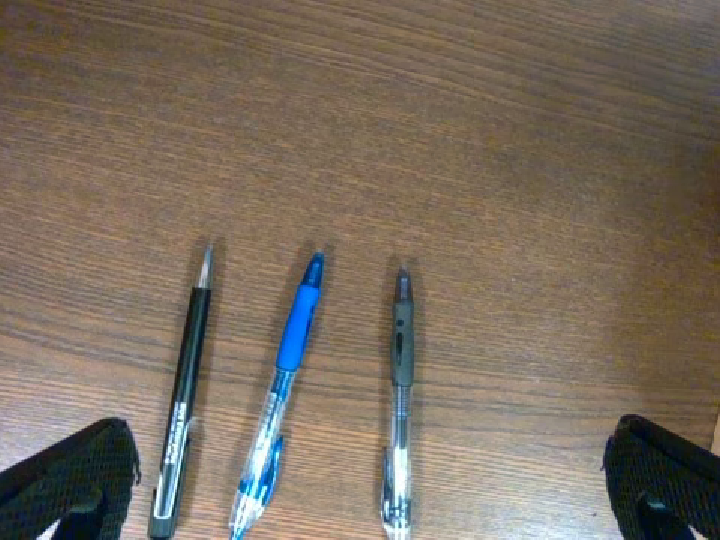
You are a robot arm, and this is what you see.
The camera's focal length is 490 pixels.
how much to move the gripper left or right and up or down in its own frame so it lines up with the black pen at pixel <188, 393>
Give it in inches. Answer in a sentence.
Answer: The sideways and vertical offset from the gripper's axis to the black pen at pixel <188, 393> is 3.5 in to the left and 3.0 in down.
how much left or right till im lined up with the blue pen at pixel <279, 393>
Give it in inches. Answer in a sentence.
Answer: The lateral offset of the blue pen at pixel <279, 393> from the gripper fingertips is 1.8 in to the left.
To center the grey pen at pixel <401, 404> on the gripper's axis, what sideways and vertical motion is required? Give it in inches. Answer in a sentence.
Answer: In the end effector's frame, pointing the fingers straight at the grey pen at pixel <401, 404> calls for a shift of 0.4 in to the right and 3.6 in down.
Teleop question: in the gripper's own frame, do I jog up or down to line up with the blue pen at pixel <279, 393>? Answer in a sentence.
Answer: In the tool frame, the vertical direction toward the blue pen at pixel <279, 393> is down.
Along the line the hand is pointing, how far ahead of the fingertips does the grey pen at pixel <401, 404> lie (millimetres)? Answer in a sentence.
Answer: The axial distance from the jaws to the grey pen at pixel <401, 404> is 114 mm.
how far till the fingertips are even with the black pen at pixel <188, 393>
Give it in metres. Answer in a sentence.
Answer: The black pen at pixel <188, 393> lies ahead of the gripper tips, along the gripper axis, by 0.105 m.
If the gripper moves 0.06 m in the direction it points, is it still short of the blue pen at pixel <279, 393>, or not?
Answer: Yes.
